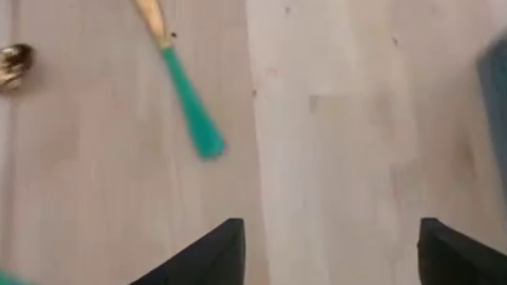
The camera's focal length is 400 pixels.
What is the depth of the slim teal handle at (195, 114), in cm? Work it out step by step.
Actual size ~ 10.2 cm
Opposite edges: (163, 50), (216, 156)
Apparent size = sqrt((216 - 163)**2 + (156 - 50)**2) = 119 px
Depth = focal length * actual size / apparent size = 400 * 10.2 / 119 = 34.3 cm
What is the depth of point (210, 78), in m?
0.343
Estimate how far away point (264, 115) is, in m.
0.342
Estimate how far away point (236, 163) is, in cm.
33.0
